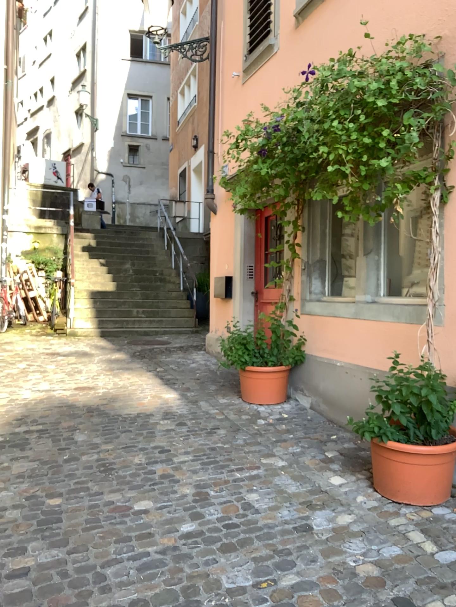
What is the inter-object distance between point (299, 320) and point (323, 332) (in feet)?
1.41

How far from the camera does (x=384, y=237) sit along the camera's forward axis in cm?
402

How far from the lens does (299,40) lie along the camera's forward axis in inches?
192

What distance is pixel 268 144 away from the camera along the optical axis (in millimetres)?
4352

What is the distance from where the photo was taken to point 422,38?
322 cm

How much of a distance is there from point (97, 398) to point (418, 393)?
297 centimetres

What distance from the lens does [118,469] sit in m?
3.18

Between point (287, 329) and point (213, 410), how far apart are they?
979 millimetres

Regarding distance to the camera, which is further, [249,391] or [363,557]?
[249,391]

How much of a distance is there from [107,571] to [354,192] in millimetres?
2747

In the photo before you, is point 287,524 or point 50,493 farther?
point 50,493

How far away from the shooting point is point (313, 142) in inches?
132

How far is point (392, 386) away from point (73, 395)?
305 centimetres

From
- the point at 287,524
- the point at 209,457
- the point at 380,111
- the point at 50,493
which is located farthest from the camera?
the point at 209,457

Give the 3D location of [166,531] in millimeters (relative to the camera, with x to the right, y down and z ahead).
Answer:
(-308, 1127, 2498)

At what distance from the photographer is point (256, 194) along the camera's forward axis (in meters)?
4.60

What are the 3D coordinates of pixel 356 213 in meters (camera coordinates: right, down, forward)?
(0.90, -0.63, 3.60)

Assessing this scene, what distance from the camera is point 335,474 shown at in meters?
3.18

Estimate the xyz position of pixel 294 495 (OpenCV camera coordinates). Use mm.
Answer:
(372, 1101, 2889)

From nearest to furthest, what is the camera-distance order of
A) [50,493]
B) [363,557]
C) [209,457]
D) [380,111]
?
[363,557] → [50,493] → [380,111] → [209,457]

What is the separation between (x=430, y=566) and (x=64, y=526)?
1.73m

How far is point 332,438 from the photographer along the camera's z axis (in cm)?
378

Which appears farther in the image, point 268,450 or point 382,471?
point 268,450
